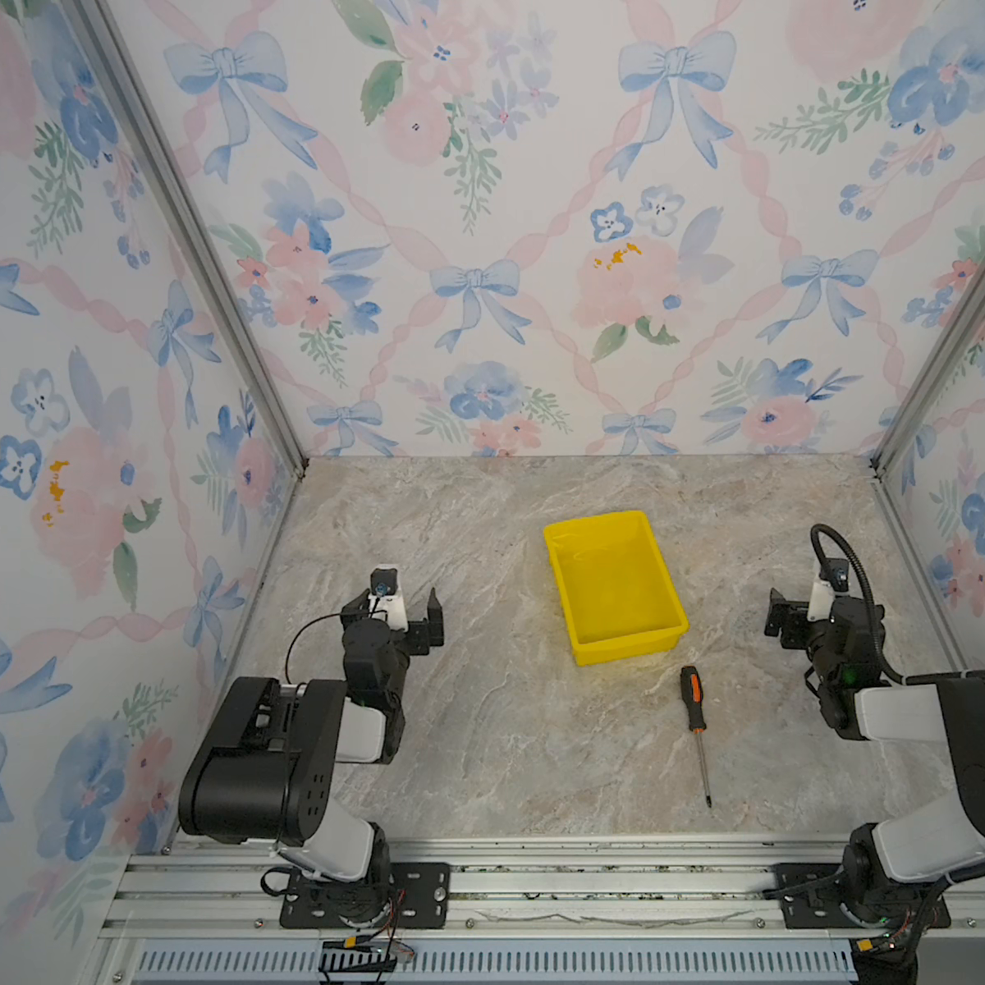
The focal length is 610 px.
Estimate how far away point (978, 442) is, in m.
1.010
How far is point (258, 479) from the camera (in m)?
1.134
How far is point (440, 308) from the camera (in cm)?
101.1
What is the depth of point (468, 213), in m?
0.899
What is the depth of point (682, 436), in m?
1.221
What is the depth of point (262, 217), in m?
0.886
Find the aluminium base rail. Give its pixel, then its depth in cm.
(512, 911), 75.1 cm
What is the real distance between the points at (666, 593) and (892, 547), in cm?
45.8
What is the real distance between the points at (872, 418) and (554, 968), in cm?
106.5
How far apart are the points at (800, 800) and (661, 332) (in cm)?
75.3
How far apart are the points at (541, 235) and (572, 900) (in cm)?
91.7
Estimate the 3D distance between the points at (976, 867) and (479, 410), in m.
0.968
